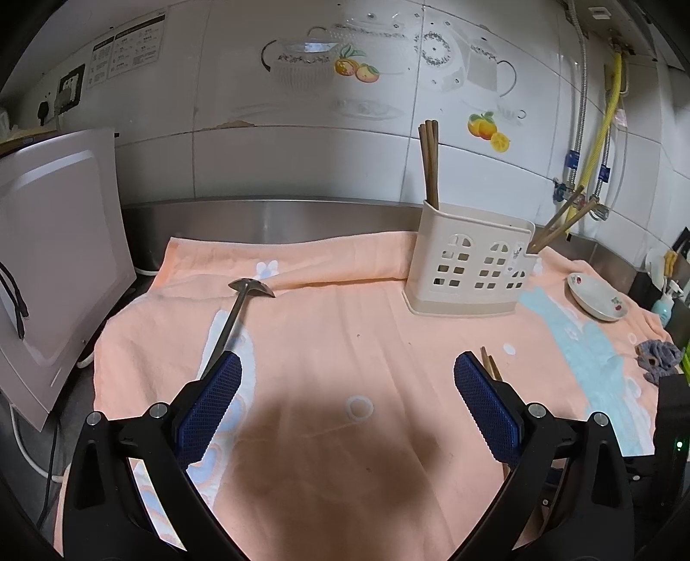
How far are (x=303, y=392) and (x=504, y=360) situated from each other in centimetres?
24.3

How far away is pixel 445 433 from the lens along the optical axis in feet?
0.642

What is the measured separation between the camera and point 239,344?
0.269m

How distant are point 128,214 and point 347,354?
404mm

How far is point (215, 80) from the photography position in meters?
0.266

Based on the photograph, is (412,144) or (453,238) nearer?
(453,238)

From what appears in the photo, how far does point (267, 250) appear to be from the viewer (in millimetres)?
384

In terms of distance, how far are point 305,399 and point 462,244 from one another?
24.3 centimetres

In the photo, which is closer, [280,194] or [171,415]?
[171,415]

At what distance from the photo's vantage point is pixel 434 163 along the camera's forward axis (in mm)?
273

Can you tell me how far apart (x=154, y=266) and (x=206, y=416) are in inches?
16.09

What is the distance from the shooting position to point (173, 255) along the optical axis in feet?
1.129

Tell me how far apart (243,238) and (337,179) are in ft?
0.547

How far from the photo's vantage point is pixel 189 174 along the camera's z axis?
1.095 ft

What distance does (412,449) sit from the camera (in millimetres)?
183

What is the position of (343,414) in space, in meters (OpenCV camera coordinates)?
(-0.004, 0.118, 0.209)

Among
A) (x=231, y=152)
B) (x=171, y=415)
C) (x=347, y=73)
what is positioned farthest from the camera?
(x=231, y=152)

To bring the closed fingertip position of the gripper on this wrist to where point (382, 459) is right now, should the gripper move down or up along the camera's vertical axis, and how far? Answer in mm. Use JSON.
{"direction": "down", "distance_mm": 108}

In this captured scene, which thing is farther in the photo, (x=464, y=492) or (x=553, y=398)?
(x=553, y=398)

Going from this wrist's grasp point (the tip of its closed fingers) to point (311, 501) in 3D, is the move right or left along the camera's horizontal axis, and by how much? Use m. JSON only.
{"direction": "left", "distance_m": 0.025}

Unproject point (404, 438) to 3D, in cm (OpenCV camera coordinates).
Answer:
(4.8, 13.4, 19.1)

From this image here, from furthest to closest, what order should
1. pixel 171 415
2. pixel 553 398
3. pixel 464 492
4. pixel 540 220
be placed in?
pixel 540 220, pixel 553 398, pixel 464 492, pixel 171 415

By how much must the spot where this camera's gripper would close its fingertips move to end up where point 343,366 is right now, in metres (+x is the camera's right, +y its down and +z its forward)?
(-0.004, 0.054, 0.129)

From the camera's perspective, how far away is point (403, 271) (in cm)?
40.4

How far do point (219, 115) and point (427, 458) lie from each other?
1.554 ft

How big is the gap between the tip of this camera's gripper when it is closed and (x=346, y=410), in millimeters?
117

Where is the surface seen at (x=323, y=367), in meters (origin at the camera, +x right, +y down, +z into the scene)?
(-0.024, 0.088, 0.255)
